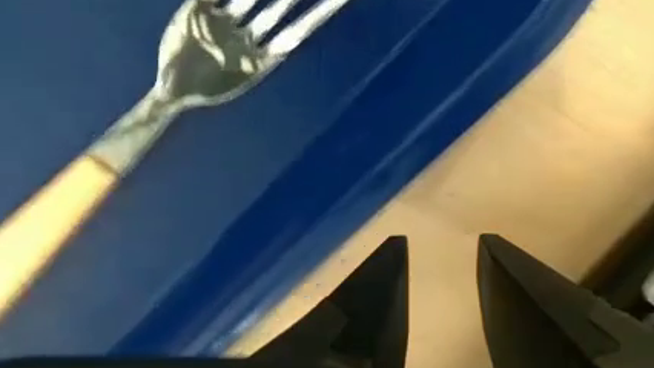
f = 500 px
dist the surface at <224, 68> to the surface at <636, 155> (centimeters)? Just the number.
Answer: 12.3
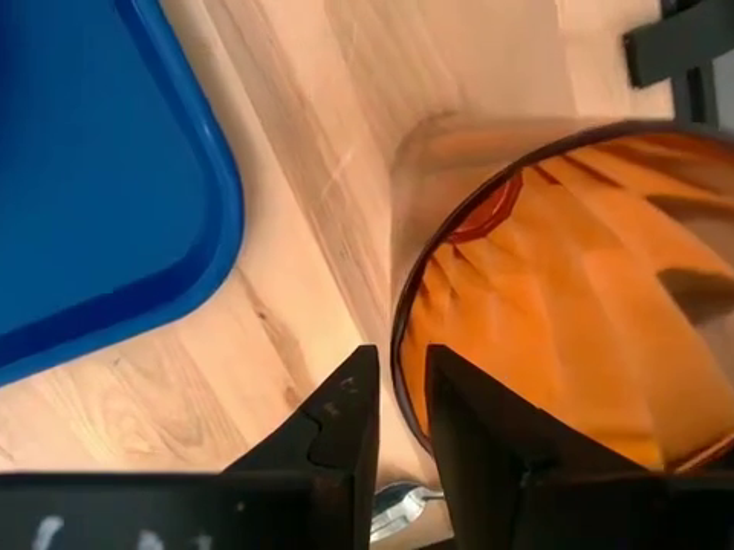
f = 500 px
dist the surface at <464, 436> to the surface at <416, 474> (centimeters)? Just the number.
Answer: 25.5
